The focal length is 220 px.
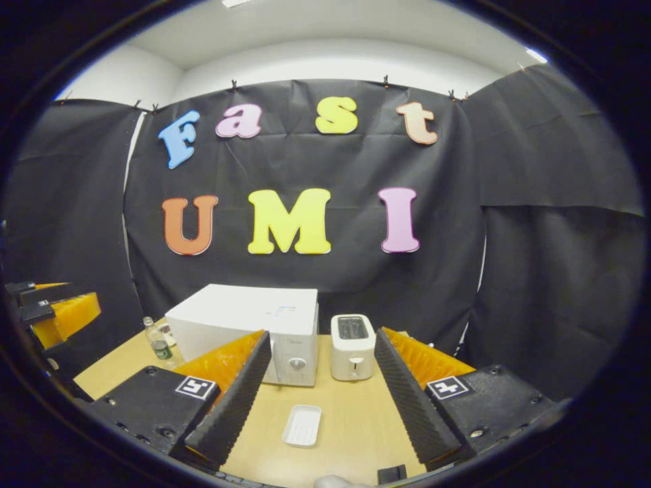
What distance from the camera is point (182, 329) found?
468 millimetres

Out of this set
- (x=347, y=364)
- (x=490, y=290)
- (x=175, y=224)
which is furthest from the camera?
(x=175, y=224)

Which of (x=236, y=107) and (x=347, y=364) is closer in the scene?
(x=347, y=364)

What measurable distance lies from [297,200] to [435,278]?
0.750m

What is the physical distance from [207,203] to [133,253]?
1.956 ft

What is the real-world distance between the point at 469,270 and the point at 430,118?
34.53 inches

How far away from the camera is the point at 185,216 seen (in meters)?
0.888

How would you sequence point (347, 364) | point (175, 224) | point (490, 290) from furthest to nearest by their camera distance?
point (175, 224), point (490, 290), point (347, 364)

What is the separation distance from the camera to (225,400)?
58mm

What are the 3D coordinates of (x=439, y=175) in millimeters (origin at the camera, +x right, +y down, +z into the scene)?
(518, -350, 842)

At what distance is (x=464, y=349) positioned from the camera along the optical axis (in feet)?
2.943

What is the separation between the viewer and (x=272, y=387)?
48.7 centimetres

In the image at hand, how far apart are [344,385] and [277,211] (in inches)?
31.82

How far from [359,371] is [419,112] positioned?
1.266 meters

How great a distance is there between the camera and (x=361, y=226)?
36.01 inches

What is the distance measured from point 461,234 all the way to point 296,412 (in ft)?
3.301

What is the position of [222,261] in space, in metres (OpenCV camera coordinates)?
(-0.475, 0.093, 0.925)

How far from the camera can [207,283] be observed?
92.3cm

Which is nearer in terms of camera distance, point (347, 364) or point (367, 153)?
point (347, 364)

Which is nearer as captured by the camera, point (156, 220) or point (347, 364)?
point (347, 364)

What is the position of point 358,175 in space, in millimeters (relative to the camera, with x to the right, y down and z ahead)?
(147, -344, 907)

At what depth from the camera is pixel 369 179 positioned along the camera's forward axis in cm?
90.0

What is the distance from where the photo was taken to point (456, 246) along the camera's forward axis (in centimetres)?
88.2
